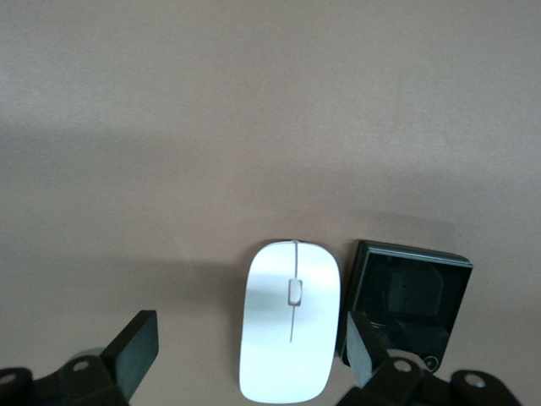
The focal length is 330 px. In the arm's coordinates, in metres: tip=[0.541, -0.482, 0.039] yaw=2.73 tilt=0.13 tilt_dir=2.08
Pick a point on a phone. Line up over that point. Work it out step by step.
Phone: pixel (409, 302)
Where the gripper would land: (250, 309)
Error right in the image ≈ 0.100 m
Error up in the image ≈ -0.007 m (measured in the arm's xy plane; from this camera angle, the point appears above the landing spot)
Image right, in the arm's axes = (cos(yaw), sin(yaw)) = (cos(2.73), sin(2.73)) = (-0.916, 0.400)
Image up, in the arm's axes = (-sin(yaw), cos(yaw)) = (-0.400, -0.916)
Move = error right × image right + error up × image up = 0.100 × (-0.916, 0.400) + (-0.007) × (-0.400, -0.916) = (-0.089, 0.046) m
Goal = tip + move = (0.541, -0.482) + (-0.089, 0.046) = (0.452, -0.436) m
Distance to move = √((-0.089)² + 0.046²) = 0.100 m
Lined up before moving (within 0.02 m)? 0.100 ≥ 0.02, so no
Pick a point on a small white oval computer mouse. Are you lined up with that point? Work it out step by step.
Small white oval computer mouse: pixel (290, 331)
Where the gripper would land: (250, 309)
Error right in the image ≈ 0.023 m
Error up in the image ≈ -0.014 m
Image right, in the arm's axes = (cos(yaw), sin(yaw)) = (cos(2.73), sin(2.73)) = (-0.916, 0.400)
Image up, in the arm's axes = (-sin(yaw), cos(yaw)) = (-0.400, -0.916)
Move = error right × image right + error up × image up = 0.023 × (-0.916, 0.400) + (-0.014) × (-0.400, -0.916) = (-0.015, 0.022) m
Goal = tip + move = (0.541, -0.482) + (-0.015, 0.022) = (0.526, -0.460) m
Distance to move = √((-0.015)² + 0.022²) = 0.027 m
Lined up (within 0.02 m)? 0.027 ≥ 0.02, so no
